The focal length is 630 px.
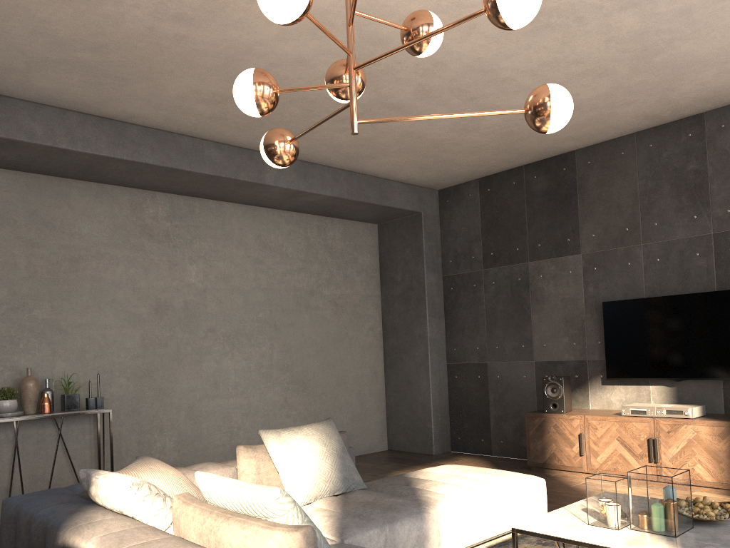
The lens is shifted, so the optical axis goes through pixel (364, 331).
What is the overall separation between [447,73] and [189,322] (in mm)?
3248

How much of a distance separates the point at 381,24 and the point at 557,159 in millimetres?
3189

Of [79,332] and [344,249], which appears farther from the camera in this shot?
[344,249]

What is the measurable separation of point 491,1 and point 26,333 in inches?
175

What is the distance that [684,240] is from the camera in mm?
5364

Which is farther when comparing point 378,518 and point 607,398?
point 607,398

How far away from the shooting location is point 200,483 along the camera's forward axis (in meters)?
2.19

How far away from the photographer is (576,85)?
181 inches

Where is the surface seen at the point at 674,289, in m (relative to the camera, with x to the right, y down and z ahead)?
(2.67, -0.37, 5.43)

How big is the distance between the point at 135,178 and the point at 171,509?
3.74 meters

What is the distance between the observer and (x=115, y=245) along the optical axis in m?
5.54

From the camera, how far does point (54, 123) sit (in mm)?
4545

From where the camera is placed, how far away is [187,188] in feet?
18.9

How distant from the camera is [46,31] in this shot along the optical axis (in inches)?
139

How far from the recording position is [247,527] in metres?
1.87

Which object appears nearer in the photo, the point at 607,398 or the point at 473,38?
the point at 473,38

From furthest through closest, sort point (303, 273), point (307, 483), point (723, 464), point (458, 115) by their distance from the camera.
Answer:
point (303, 273)
point (723, 464)
point (307, 483)
point (458, 115)

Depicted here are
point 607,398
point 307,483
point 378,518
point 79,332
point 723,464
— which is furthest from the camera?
point 607,398

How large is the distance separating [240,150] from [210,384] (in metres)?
2.20

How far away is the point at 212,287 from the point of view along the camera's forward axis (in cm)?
615

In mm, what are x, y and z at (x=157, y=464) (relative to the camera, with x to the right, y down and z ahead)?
(-1016, 650, 3079)

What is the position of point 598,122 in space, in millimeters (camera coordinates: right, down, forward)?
(1996, -1788, 5382)

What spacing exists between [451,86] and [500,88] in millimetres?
367
